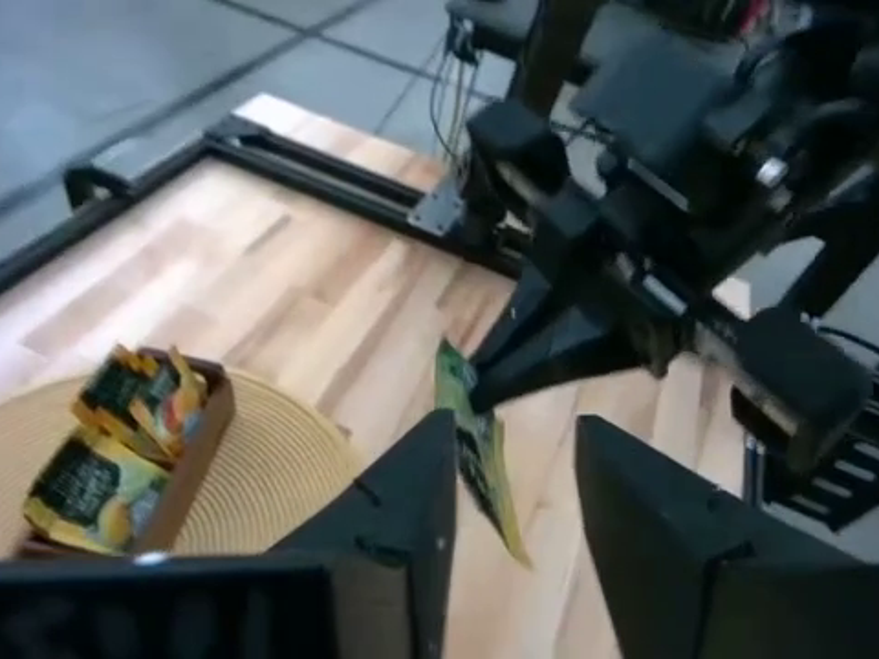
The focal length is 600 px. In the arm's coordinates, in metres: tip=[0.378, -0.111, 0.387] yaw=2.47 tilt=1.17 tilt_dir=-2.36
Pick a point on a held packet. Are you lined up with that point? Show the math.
Held packet: pixel (480, 449)
Where the gripper would land, going straight down: below the picture
Gap right in the picture ≈ 0.019 m
Gap up in the picture ≈ 0.061 m
Picture right, in the arm's axes = (cos(yaw), sin(yaw)) = (cos(2.47), sin(2.47)) = (-0.783, 0.622)
Picture up, in the arm's axes = (-sin(yaw), cos(yaw)) = (-0.622, -0.783)
Move = gap right × picture right + gap up × picture up = 0.019 × (-0.783, 0.622) + 0.061 × (-0.622, -0.783) = (-0.053, -0.036) m
New position = tip + move = (0.378, -0.111) + (-0.053, -0.036) = (0.325, -0.147) m
Length of the move = √((-0.053)² + (-0.036)²) = 0.064 m
Lined up (within 0.02 m)? 0.064 ≥ 0.02, so no
